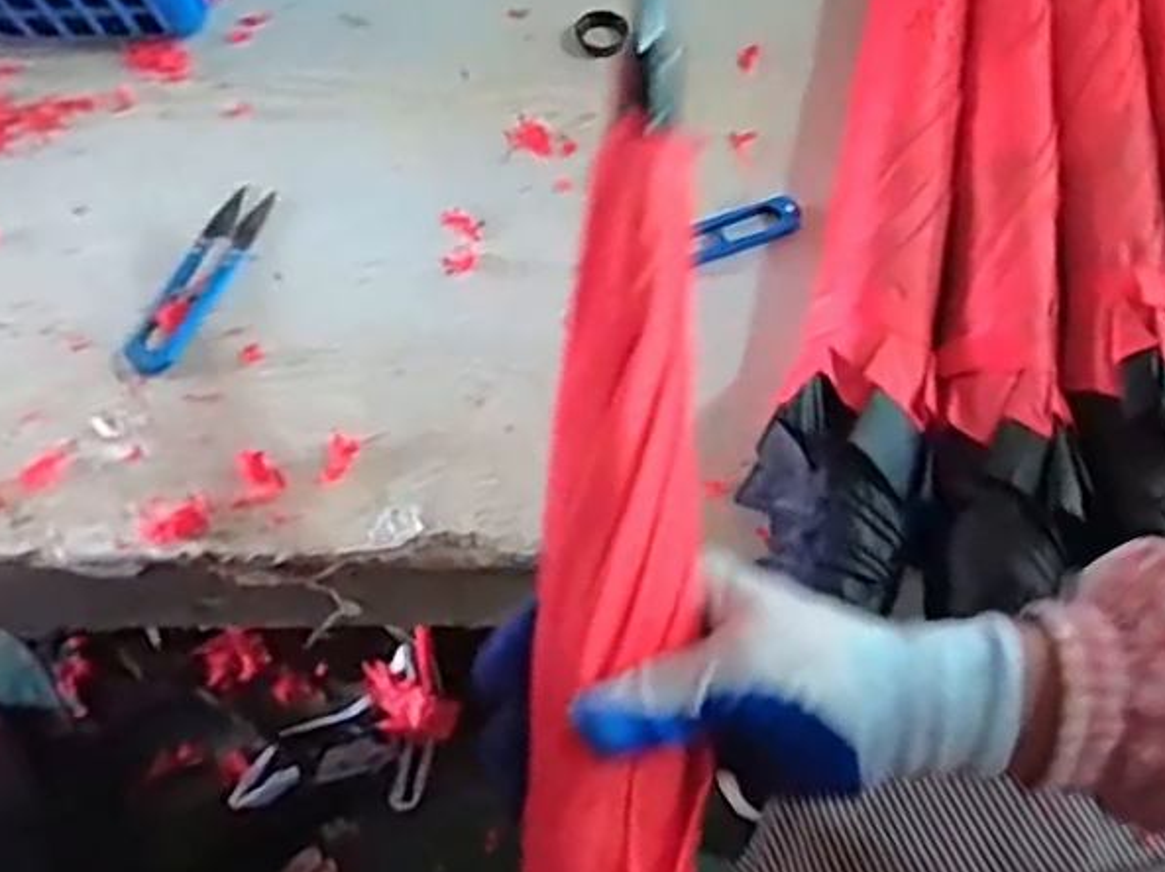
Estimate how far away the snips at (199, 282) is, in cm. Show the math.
Endpoints: (268, 191), (138, 377)
Real span ~ 11.5 cm
Span in the image = sqrt((268 - 138)**2 + (377 - 191)**2) = 227 px
Focal length ~ 1110 px
Depth = focal length * real span / span in the image = 1110 * 11.5 / 227 = 56.2 cm
